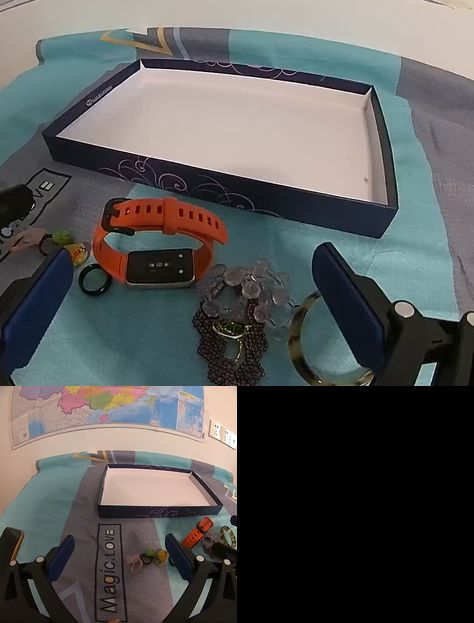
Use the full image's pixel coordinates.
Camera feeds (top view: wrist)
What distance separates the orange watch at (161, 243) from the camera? The camera is 188 mm from the orange watch at (161, 243).
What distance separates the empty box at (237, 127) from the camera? The camera is 278 mm from the empty box at (237, 127).
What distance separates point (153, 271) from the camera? The camera is 163 mm from point (153, 271).
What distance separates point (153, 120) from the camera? The camera is 288 mm from point (153, 120).
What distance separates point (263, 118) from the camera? The camera is 289 mm from point (263, 118).
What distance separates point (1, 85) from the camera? The camera is 629 mm from point (1, 85).
